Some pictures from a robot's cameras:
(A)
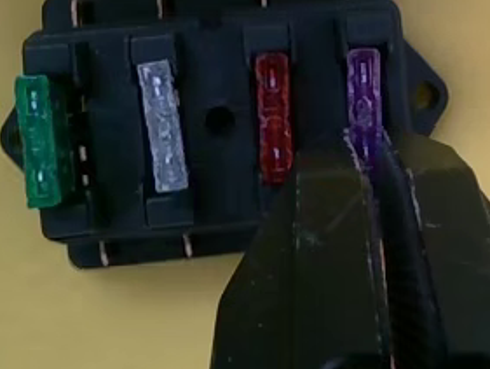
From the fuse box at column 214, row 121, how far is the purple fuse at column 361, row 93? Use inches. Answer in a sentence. The straight-line distance between the fuse box at column 214, row 121 and the purple fuse at column 361, row 93 is 1.0 inches.
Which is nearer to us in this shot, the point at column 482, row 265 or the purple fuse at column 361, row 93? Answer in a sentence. Between the point at column 482, row 265 and the purple fuse at column 361, row 93, the lens is nearest to the point at column 482, row 265.
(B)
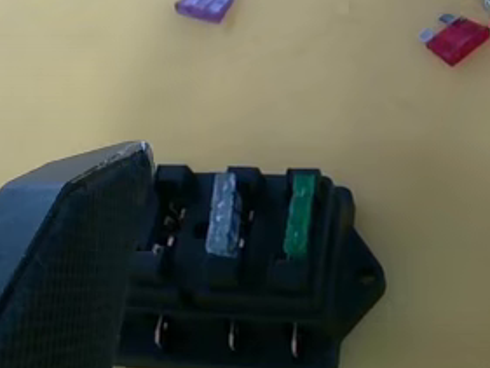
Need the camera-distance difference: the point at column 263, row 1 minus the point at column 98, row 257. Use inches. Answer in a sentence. Along the optical axis, the point at column 263, row 1 is offset behind the point at column 98, row 257 by 6.3 inches.
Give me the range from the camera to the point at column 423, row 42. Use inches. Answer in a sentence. The camera sees the point at column 423, row 42 at a depth of 8.5 inches.
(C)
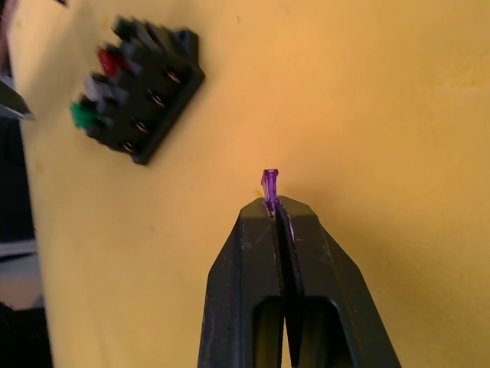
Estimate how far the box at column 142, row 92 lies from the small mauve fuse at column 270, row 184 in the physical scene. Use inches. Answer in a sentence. From the small mauve fuse at column 270, row 184 to the box at column 142, row 92 it is 3.4 inches.
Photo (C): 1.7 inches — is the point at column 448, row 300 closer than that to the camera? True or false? false
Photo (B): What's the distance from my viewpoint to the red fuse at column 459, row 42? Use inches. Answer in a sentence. Relative to the camera, the red fuse at column 459, row 42 sits at a depth of 8.4 inches.
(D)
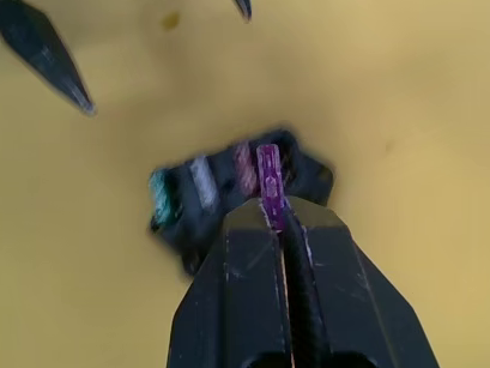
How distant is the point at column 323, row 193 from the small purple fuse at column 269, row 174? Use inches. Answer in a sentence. The 3D distance between the small purple fuse at column 269, row 174 and the point at column 323, row 193 comes to 3.5 inches.
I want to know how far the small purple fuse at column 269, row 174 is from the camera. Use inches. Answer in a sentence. The range from the camera to the small purple fuse at column 269, row 174 is 3.8 inches.
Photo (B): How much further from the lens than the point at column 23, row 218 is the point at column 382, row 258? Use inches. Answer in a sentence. With the point at column 23, row 218 set to zero depth, the point at column 382, row 258 sits at 4.1 inches.
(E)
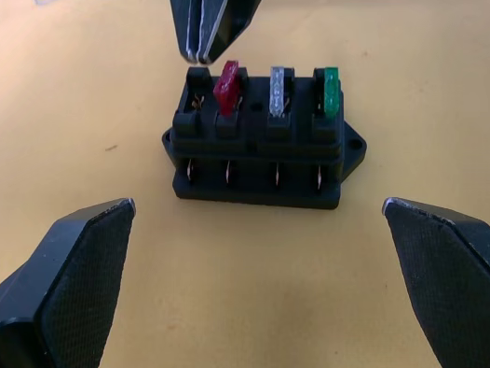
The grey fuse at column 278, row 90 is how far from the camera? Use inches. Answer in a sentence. The z-distance from the camera to the grey fuse at column 278, row 90 is 5.0 inches.
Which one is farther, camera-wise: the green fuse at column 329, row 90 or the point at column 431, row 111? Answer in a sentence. Comparing the green fuse at column 329, row 90 with the point at column 431, row 111, the object at greater depth is the point at column 431, row 111.
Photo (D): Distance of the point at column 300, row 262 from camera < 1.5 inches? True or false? false
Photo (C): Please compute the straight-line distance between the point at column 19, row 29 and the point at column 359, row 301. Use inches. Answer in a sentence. Measured point to point, the point at column 19, row 29 and the point at column 359, row 301 are 20.6 inches apart.
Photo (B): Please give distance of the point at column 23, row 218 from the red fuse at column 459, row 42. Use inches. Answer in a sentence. The actual distance between the point at column 23, row 218 and the red fuse at column 459, row 42 is close to 6.8 inches.
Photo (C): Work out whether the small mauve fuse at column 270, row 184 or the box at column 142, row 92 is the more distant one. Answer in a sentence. For the small mauve fuse at column 270, row 184 versus the box at column 142, row 92, the deeper object is the box.
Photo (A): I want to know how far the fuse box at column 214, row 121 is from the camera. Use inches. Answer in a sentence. The fuse box at column 214, row 121 is at a depth of 4.6 inches.
